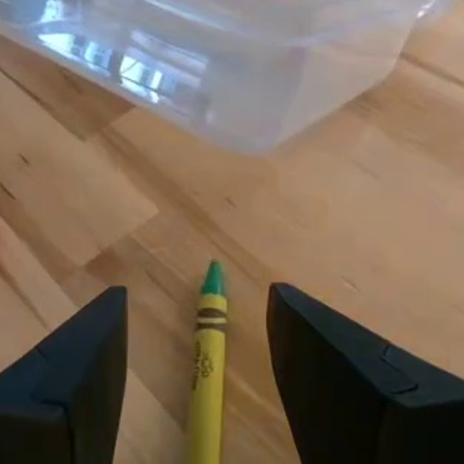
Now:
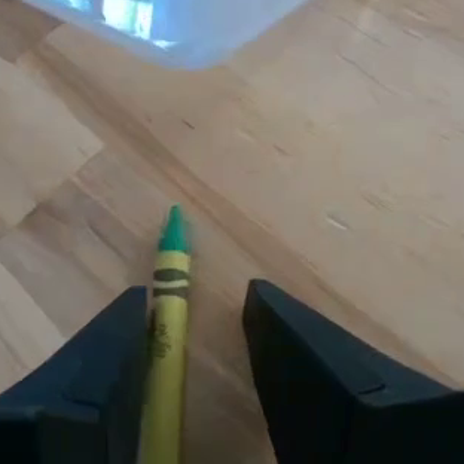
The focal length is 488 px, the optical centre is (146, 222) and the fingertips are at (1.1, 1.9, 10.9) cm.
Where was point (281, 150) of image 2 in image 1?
[303, 226]
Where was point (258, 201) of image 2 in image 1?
[284, 264]
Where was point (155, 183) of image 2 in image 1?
[200, 243]
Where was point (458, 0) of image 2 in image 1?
[440, 126]
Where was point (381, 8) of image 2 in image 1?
[380, 124]
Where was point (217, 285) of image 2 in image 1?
[252, 326]
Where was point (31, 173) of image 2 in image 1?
[96, 227]
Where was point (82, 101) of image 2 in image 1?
[140, 177]
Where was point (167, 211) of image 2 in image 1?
[208, 265]
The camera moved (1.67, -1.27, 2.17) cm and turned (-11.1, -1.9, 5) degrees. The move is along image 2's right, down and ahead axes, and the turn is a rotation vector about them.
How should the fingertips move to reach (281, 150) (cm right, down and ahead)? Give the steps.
Match in image 1: (303, 226)
Lens distortion: small
Corrected for the turn = (303, 226) rotated by (11.1, 1.9, -5) degrees = (320, 115)
Shift in x = 320 − 281 = 39 px
Pixels from centre = 320 − 146 = 174 px
Depth = (focal length × move right − pixels from centre × move ahead) ÷ shift = (488 × 1.67 − 174 × 2.17) ÷ 39 = (814.96 − 377.58) ÷ 39 = 437.38 ÷ 39 = 11.2 cm
Right of the camera = (x − centre x) × depth ÷ focal length = (281 − 146) × 11.2 ÷ 488 = 3.1 cm
Down from the camera = (y − centre y) × depth ÷ focal length = (150 − 222) × 11.2 ÷ 488 = -1.7 cm
From the fingertips = (right, down, depth) − fingertips = (3.1, -1.7, 11.2) − (1.1, 1.9, 10.9) = (2.0, -3.6, 0.3) cm
Between the fingers? no
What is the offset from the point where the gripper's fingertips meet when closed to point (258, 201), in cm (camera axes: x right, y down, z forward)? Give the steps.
Match in image 1: (284, 264)
Lens distortion: small
Corrected for the turn = (284, 264) rotated by (11.1, 1.9, -5) degrees = (301, 156)
Shift in y = 156 − 201 = -45 px
Pixels from centre = 156 − 222 = -66 px
Depth = (focal length × move down − pixels from centre × move ahead) ÷ shift = (488 × (-1.27) − (-66) × 2.17) ÷ (-45) = (-619.76 − (-143.22)) ÷ (-45) = -476.54 ÷ (-45) = 10.6 cm
Right of the camera = (x − centre x) × depth ÷ focal length = (258 − 146) × 10.6 ÷ 488 = 2.4 cm
Down from the camera = (y − centre y) × depth ÷ focal length = (201 − 222) × 10.6 ÷ 488 = -0.5 cm
From the fingertips = (right, down, depth) − fingertips = (2.4, -0.5, 10.6) − (1.1, 1.9, 10.9) = (1.3, -2.4, -0.3) cm
Between the fingers? no
